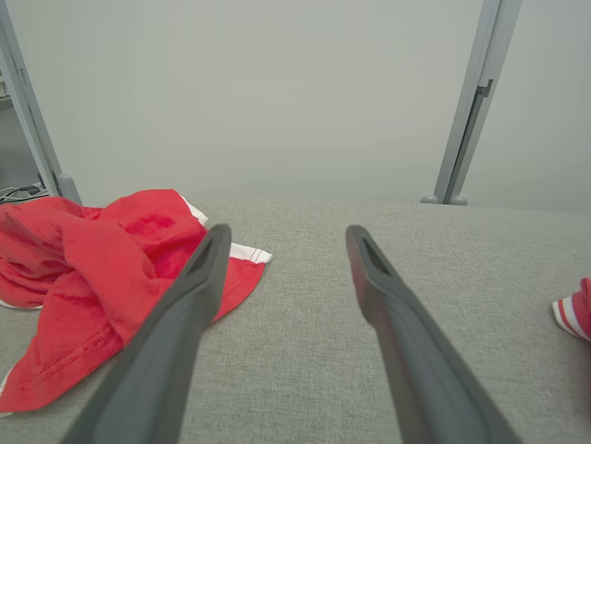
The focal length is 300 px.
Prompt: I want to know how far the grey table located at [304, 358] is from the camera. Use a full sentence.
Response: Measured from the camera, the grey table located at [304, 358] is 0.214 meters away.

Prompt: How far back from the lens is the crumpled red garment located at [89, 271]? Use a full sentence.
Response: The camera sees the crumpled red garment located at [89, 271] at a depth of 0.202 meters.

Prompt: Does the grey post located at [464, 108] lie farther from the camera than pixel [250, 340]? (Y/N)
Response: Y

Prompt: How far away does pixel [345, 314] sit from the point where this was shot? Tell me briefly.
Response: The depth of pixel [345, 314] is 0.246 meters.

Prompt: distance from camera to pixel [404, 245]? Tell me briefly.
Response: The photo places pixel [404, 245] at a depth of 0.324 meters.

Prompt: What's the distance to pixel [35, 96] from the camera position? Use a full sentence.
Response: Seen from the camera, pixel [35, 96] lies at a depth of 0.689 meters.

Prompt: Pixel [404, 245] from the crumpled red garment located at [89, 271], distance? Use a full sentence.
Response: Measured point to point, pixel [404, 245] and the crumpled red garment located at [89, 271] are 0.286 meters apart.

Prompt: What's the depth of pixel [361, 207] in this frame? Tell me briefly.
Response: The distance from the camera to pixel [361, 207] is 0.412 meters.

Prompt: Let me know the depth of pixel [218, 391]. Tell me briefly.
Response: The distance from the camera to pixel [218, 391] is 0.196 meters.

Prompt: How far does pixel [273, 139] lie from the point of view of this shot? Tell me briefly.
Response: The camera depth at pixel [273, 139] is 0.678 meters.

